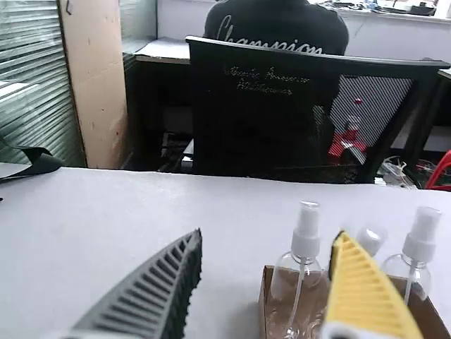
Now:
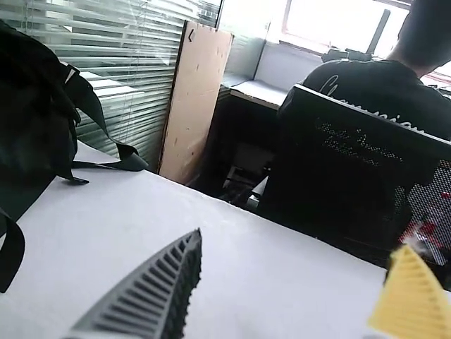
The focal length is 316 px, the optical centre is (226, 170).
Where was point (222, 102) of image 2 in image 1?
[131, 71]
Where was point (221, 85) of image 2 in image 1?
[124, 54]
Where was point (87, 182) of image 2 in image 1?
[2, 199]
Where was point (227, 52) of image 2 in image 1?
[118, 15]
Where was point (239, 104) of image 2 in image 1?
[150, 68]
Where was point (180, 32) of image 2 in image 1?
[55, 7]
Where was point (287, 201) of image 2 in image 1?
[218, 152]
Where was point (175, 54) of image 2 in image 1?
[59, 32]
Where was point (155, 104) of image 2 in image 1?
[57, 94]
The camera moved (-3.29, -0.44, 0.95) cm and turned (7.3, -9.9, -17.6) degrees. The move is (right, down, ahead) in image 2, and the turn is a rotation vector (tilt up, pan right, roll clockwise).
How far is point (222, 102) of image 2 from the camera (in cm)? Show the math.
Match in image 1: (131, 71)
Lens distortion: small
Without the rotation = (131, 71) rotated by (-7.3, 9.9, 17.6) degrees = (216, 101)
Parallax in x = 216 − 222 = -6 px, too small to triangulate
Depth by eye ≈ 162.0 cm
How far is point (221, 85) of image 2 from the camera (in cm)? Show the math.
Match in image 1: (124, 54)
Lens distortion: small
Without the rotation = (124, 54) rotated by (-7.3, 9.9, 17.6) degrees = (214, 85)
Parallax in x = 214 − 221 = -7 px, too small to triangulate
Depth by eye ≈ 154.0 cm
